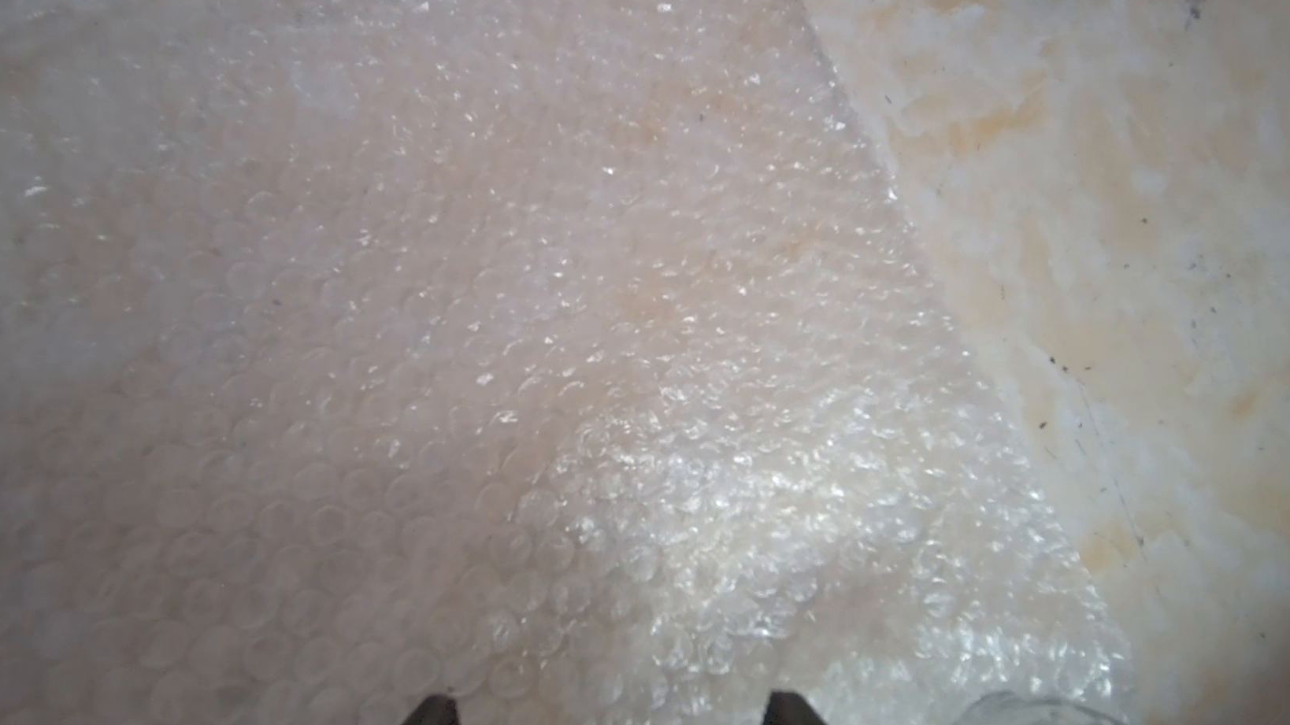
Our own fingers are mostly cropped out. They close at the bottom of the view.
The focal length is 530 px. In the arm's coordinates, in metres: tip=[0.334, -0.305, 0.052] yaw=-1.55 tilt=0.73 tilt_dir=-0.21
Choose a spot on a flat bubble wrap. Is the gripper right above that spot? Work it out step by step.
Flat bubble wrap: pixel (417, 325)
Going straight down, the gripper lands at: (577, 676)
Error right in the image: about -0.043 m
Error up in the image: about 0.083 m
Image right, in the arm's axes = (cos(yaw), sin(yaw)) = (cos(-1.55), sin(-1.55)) = (0.021, -1.000)
Image up, in the arm's axes = (-sin(yaw), cos(yaw)) = (1.000, 0.021)
Move = error right * image right + error up * image up = -0.043 * (0.021, -1.000) + 0.083 * (1.000, 0.021) = (0.082, 0.045) m
Target = tip + move = (0.334, -0.305) + (0.082, 0.045) = (0.416, -0.260) m
Length of the move = sqrt(0.082^2 + 0.045^2) = 0.094 m
Lined up (within 0.02 m)? 0.094 >= 0.02, so no
